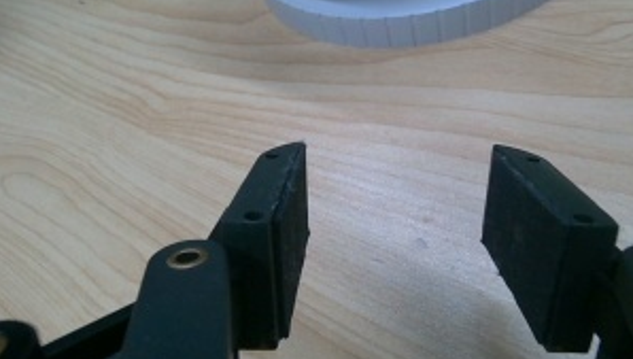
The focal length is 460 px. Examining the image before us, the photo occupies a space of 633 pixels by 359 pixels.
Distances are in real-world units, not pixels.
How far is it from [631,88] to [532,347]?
94mm

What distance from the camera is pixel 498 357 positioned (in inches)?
4.39

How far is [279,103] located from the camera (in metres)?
0.188

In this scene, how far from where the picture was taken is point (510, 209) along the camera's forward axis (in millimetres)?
87

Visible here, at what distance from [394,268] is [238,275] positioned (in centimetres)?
6.8

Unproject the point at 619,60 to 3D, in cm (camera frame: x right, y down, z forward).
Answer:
(10.6, -4.2, 15.1)

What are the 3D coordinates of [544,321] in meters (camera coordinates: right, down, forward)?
(0.039, 0.024, 0.075)

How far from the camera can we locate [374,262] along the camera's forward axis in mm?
136

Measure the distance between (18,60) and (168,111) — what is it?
0.422ft

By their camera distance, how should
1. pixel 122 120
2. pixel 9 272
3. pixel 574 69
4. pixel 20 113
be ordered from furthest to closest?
pixel 20 113, pixel 122 120, pixel 9 272, pixel 574 69

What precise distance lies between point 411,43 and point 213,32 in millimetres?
103

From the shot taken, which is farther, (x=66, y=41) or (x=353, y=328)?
(x=66, y=41)

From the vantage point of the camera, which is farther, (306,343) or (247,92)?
(247,92)

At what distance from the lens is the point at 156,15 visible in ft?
0.844

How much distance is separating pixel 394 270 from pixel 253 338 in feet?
0.204

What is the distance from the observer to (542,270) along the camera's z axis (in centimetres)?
7.5

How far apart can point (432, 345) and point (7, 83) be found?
25.8cm

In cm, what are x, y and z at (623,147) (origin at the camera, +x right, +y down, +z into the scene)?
(9.4, -1.0, 13.2)

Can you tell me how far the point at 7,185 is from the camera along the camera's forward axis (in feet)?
0.682

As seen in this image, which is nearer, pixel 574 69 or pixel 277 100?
pixel 574 69

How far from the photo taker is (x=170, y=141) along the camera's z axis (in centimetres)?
19.4

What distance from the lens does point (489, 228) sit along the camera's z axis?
0.098 m

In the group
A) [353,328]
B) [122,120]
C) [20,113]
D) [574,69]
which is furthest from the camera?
[20,113]
